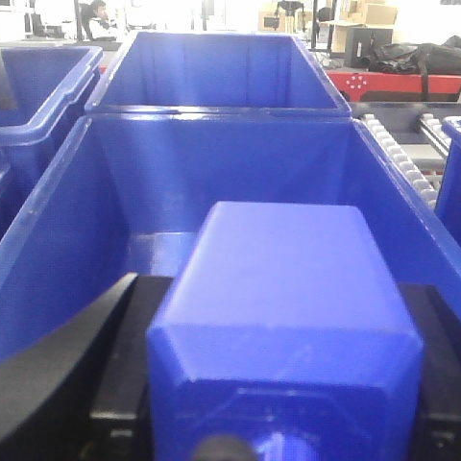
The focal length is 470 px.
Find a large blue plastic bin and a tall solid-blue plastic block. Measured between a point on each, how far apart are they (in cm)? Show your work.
Large blue plastic bin: pixel (160, 72), depth ≈ 94.8 cm
Tall solid-blue plastic block: pixel (282, 331), depth ≈ 7.2 cm
Difference across the image ≈ 35.8 cm
Depth difference = 94.8 − 7.2 = 87.6 cm
Total distance = √(difference across the image² + depth difference²) = √(35.8² + 87.6²) = 94.6 cm
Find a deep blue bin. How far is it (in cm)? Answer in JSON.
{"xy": [127, 192], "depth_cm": 61.5}
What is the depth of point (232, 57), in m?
0.954
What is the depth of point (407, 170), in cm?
77.3
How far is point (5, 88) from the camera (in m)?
0.701
